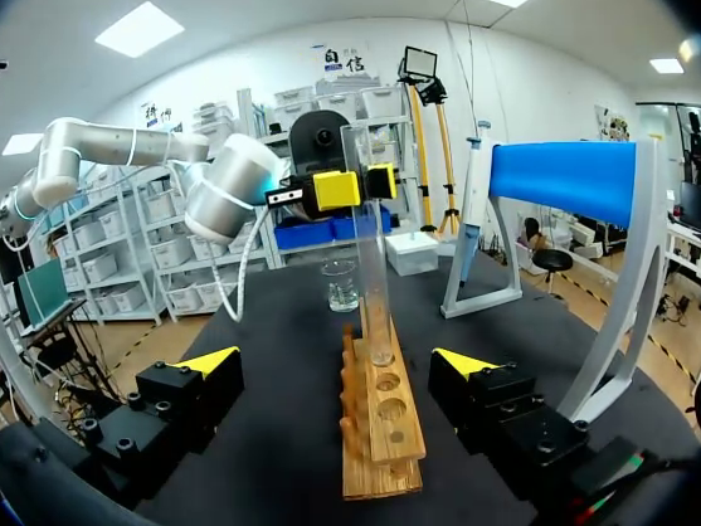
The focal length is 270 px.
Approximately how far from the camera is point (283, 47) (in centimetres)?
183.8

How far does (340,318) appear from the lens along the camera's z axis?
0.478m

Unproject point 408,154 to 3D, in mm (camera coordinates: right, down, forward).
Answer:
(504, -929, 2107)

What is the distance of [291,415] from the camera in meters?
0.272

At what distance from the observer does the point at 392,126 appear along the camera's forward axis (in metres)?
1.970

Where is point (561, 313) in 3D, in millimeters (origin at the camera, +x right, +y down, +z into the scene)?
(359, 87, 338)

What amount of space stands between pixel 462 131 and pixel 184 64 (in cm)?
295.1

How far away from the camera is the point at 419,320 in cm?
42.7

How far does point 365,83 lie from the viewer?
79.46 inches

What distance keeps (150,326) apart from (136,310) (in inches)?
12.93

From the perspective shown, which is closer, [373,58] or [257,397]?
[257,397]

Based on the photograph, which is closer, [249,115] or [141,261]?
[249,115]

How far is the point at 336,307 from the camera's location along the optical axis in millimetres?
494

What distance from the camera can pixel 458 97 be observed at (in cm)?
208.6

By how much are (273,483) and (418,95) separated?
239.3 cm

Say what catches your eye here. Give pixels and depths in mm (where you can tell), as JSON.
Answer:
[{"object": "blue stand", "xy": [572, 179]}, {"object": "pipette", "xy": [470, 210], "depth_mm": 317}, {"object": "tube", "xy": [370, 254], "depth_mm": 192}, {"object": "beaker", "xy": [339, 286]}]

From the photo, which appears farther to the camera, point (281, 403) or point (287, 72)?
point (287, 72)

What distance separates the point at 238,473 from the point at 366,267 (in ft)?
0.814
